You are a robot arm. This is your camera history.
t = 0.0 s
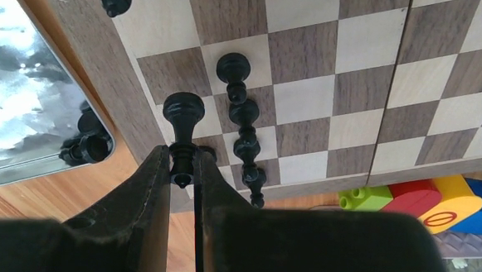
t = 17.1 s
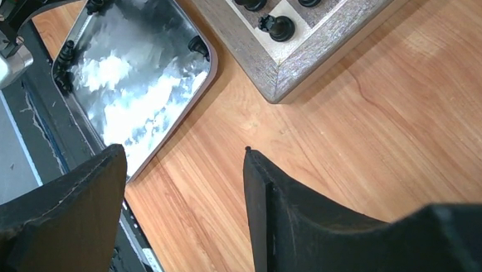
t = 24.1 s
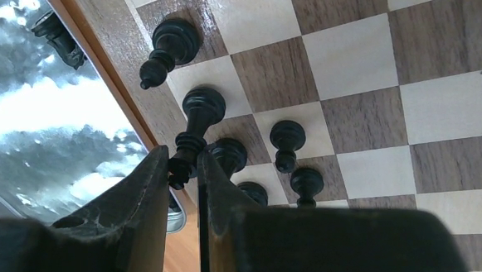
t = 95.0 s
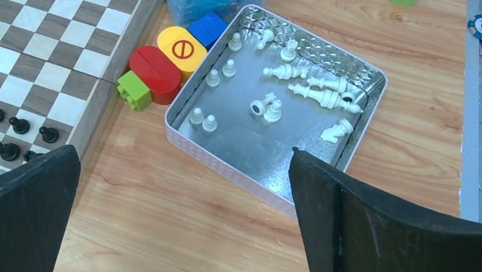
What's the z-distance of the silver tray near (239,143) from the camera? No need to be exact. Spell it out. Thirty-eight centimetres
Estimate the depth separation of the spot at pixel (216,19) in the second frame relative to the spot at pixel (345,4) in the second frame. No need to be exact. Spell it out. Five centimetres
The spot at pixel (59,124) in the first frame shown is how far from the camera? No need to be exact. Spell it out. Twenty-one centimetres
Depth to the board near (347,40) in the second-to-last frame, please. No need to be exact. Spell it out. Thirteen centimetres
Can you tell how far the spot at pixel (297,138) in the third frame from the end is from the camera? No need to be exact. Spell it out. Twenty-seven centimetres
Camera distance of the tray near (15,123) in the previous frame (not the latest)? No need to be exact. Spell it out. Twenty-two centimetres
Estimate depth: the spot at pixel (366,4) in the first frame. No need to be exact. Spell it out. Fifteen centimetres
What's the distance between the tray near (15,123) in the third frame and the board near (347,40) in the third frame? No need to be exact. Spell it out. Twenty-one centimetres
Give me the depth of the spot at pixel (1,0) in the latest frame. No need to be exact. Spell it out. Thirty-seven centimetres
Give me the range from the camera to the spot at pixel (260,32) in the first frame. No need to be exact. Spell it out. Fifteen centimetres
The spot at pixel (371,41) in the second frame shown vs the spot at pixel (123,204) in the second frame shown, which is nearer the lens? The spot at pixel (371,41) in the second frame shown
